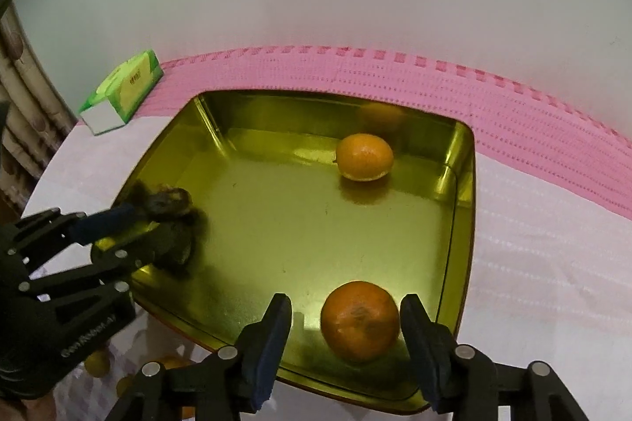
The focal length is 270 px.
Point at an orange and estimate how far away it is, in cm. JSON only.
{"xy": [359, 321], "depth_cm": 12.0}
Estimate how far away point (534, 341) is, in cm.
13.8
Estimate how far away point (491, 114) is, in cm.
23.3
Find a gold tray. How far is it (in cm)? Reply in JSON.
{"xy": [298, 230], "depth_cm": 18.4}
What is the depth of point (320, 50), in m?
0.30
